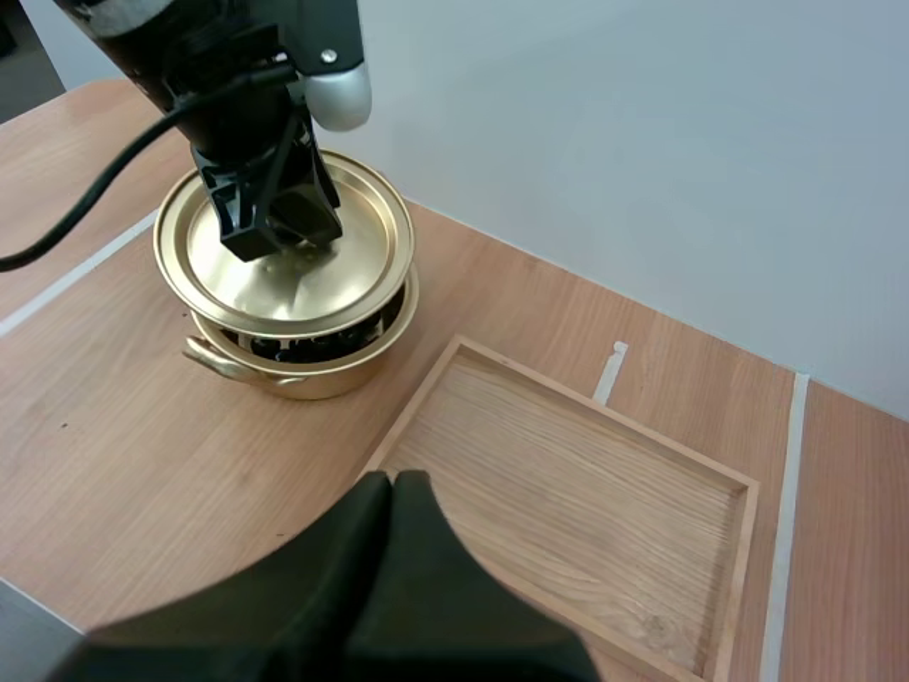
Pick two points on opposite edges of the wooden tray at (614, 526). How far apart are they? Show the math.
Actual size ≈ 26.6 cm
Opposite edges: (394, 425), (739, 598)
Size in pixels = √((739 − 394)² + (598 − 425)²) = 386 px
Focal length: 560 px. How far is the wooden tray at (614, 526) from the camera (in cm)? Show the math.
Depth = focal length × actual size ÷ size in pixels = 560 × 26.6 ÷ 386 = 38.6 cm
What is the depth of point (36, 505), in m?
0.36
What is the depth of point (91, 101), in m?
0.62
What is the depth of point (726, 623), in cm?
36.1
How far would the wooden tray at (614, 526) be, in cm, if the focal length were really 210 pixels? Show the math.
Depth = focal length × actual size ÷ size in pixels = 210 × 26.6 ÷ 386 = 14.5 cm
